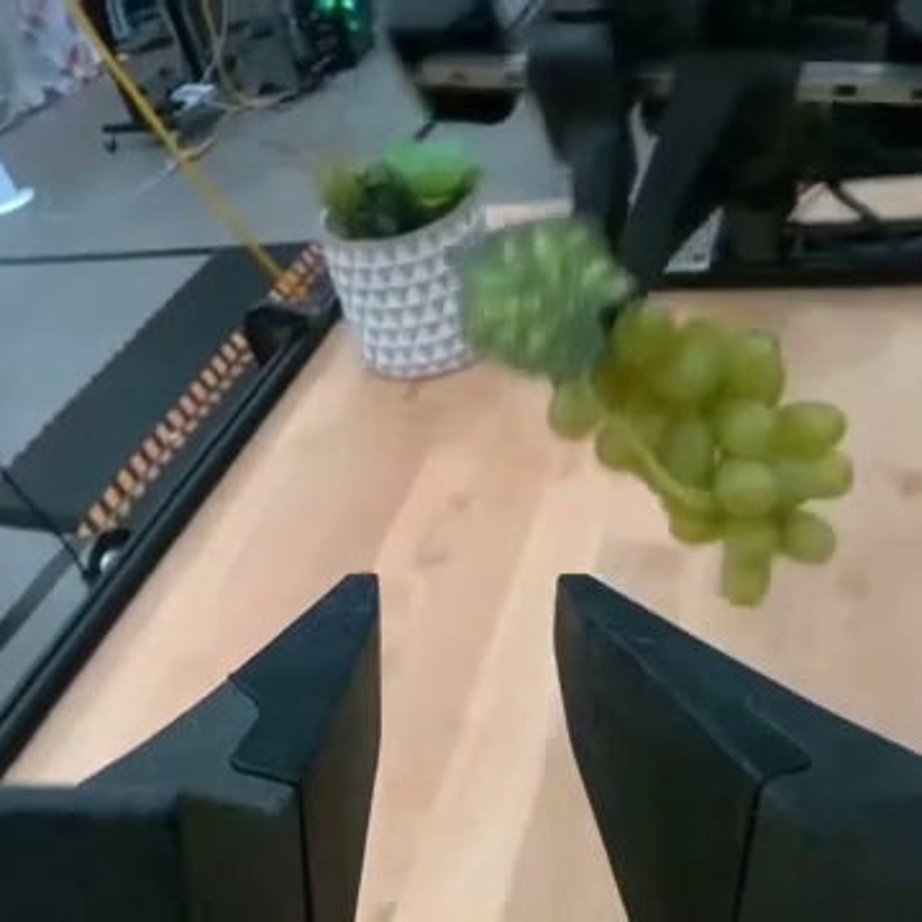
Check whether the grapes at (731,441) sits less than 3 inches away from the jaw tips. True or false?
False.
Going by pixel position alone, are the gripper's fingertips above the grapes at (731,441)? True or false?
False.
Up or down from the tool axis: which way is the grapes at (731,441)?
Down.
